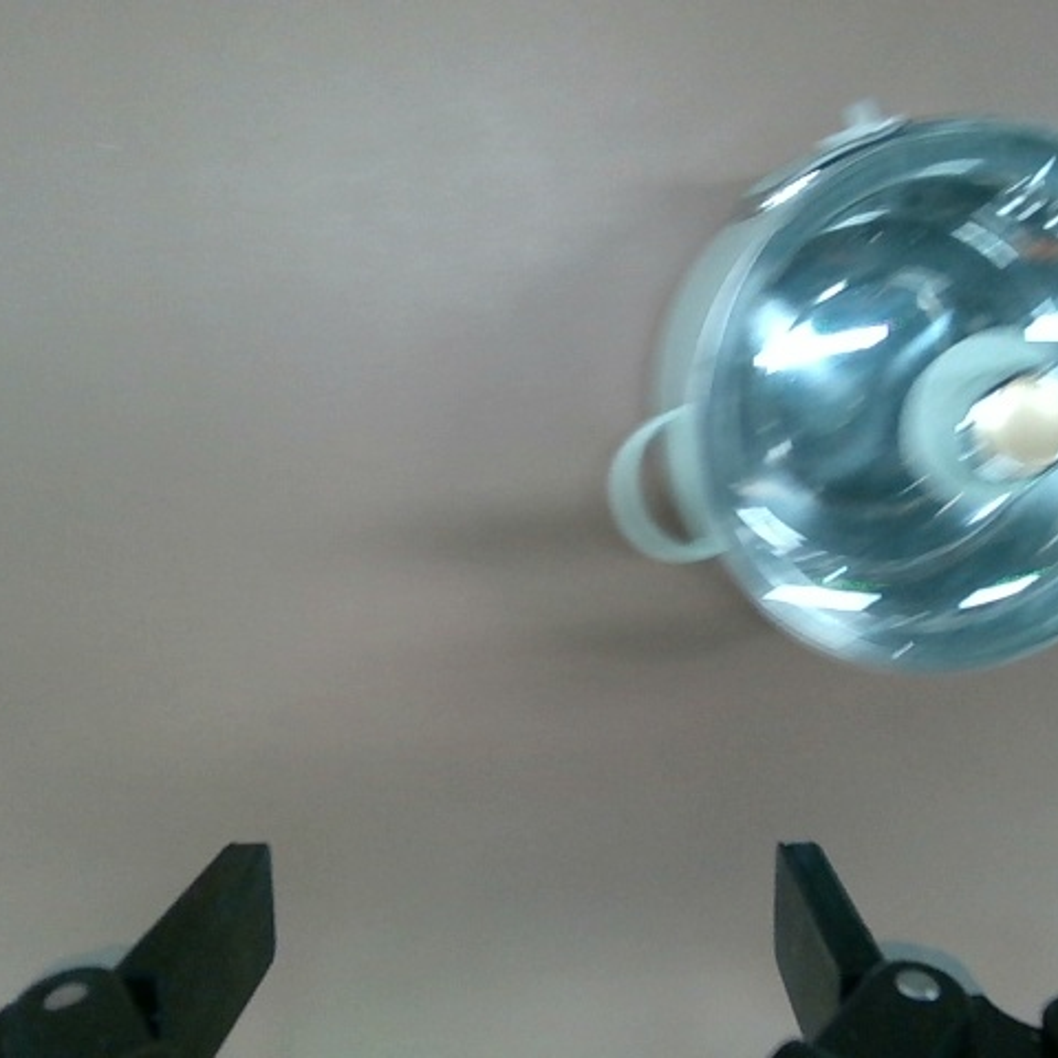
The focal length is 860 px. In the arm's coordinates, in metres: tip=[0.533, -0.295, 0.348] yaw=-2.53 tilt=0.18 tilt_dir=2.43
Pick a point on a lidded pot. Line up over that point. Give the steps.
Lidded pot: pixel (959, 397)
Spot straight below the gripper: (534, 488)
Gap right in the picture ≈ 0.166 m
Gap up in the picture ≈ 0.067 m
Picture right, in the arm's axes = (cos(yaw), sin(yaw)) = (cos(-2.53), sin(-2.53)) = (-0.819, -0.574)
Picture up, in the arm's axes = (-sin(yaw), cos(yaw)) = (0.574, -0.819)
Move = gap right × picture right + gap up × picture up = 0.166 × (-0.819, -0.574) + 0.067 × (0.574, -0.819) = (-0.097, -0.150) m
Target = tip + move = (0.533, -0.295) + (-0.097, -0.150) = (0.436, -0.445) m
Length of the move = √((-0.097)² + (-0.150)²) = 0.179 m
Lined up to begin with (within 0.02 m)? 0.179 ≥ 0.02, so no
